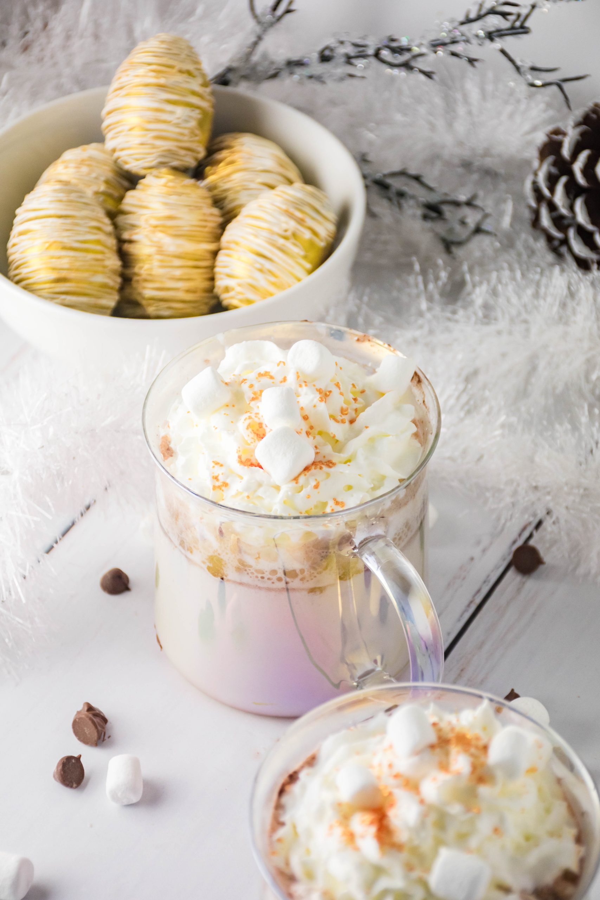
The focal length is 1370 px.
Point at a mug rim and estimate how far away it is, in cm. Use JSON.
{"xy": [298, 516], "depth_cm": 37.8}
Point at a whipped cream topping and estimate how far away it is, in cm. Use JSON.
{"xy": [292, 430], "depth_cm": 39.3}
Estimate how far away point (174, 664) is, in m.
0.45
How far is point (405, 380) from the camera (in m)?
0.42
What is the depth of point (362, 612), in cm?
41.0
